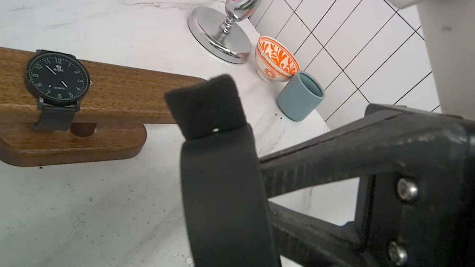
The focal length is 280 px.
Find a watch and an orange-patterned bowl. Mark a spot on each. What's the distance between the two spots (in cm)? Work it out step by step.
Watch: pixel (58, 76), depth ≈ 20.6 cm
Orange-patterned bowl: pixel (269, 61), depth ≈ 55.6 cm
Offset in the image plane ≈ 19.3 cm
Depth offset = 55.6 - 20.6 = 35.0 cm
Straight-line distance = √(offset in the image plane² + depth offset²) = √(19.3² + 35.0²) = 40.0 cm
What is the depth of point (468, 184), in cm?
8.3
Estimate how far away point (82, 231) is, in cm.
23.4
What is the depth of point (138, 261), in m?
0.246
